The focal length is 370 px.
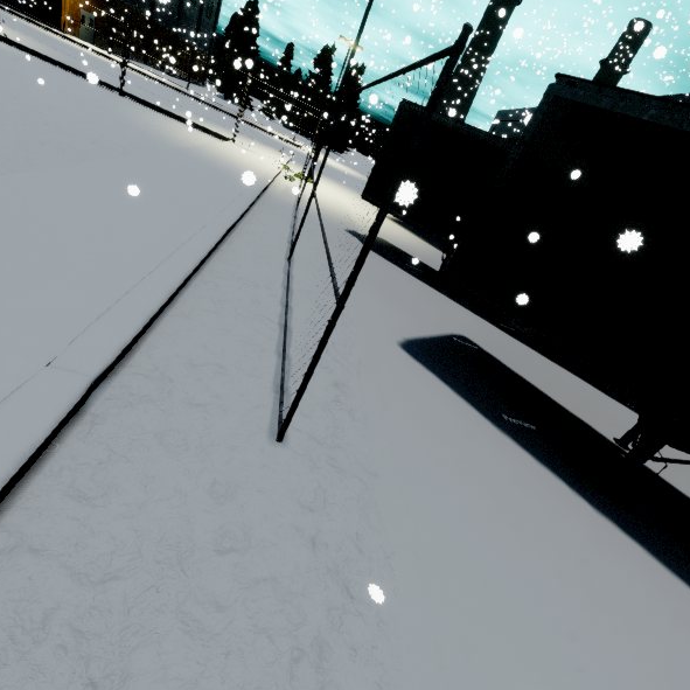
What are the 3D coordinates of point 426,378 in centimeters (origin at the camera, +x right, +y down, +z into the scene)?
(129, 54, 592)

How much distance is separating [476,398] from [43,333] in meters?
5.60

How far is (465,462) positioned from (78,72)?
23954 millimetres

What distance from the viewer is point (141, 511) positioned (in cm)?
233

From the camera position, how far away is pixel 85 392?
2774mm

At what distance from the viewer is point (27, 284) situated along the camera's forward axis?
3478 mm

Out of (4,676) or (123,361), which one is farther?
(123,361)

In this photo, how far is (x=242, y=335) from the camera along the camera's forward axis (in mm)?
4538

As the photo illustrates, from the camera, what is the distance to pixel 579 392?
8595 millimetres

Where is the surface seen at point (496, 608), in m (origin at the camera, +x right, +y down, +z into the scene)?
(1.20, 2.10, 2.94)

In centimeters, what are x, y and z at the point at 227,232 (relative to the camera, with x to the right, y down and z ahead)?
(-229, -216, 726)

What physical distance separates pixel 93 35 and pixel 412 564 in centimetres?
5734

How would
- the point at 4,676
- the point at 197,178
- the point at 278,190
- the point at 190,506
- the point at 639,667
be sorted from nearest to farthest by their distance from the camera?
the point at 4,676 → the point at 190,506 → the point at 639,667 → the point at 197,178 → the point at 278,190

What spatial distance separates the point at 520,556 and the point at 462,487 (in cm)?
78

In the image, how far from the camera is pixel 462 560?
3204mm

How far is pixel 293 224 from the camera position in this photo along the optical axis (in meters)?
10.1

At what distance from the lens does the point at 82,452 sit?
8.12 ft

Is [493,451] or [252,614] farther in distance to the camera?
[493,451]

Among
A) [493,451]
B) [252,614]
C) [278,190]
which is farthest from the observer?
[278,190]

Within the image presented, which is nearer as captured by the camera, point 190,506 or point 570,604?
point 190,506

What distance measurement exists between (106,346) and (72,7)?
167 feet

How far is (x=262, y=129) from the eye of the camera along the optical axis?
3709 centimetres

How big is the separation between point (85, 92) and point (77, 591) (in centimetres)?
1855
